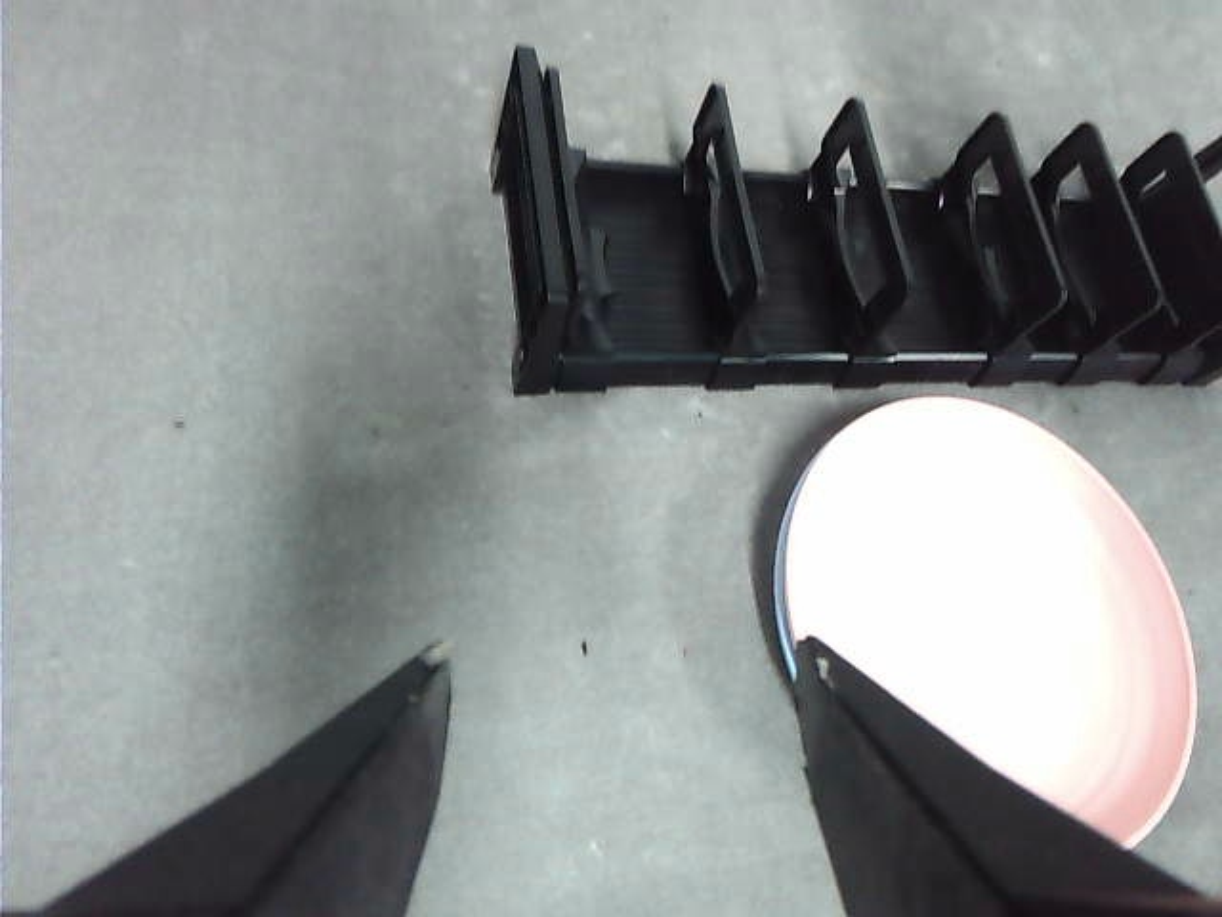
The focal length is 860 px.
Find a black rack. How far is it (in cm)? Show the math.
Location: (701, 272)
Edge pixels: (856, 100), (856, 384)
Apparent size = 384 - 100 = 284 px
Physical size ~ 13.0 cm
Distance from the camera = focal length * physical size / apparent size = 860 * 13.0 / 284 = 39.4 cm
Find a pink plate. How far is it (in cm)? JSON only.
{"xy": [957, 553], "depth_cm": 41.3}
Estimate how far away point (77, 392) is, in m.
0.334
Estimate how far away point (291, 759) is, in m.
0.090
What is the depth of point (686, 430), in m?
0.399
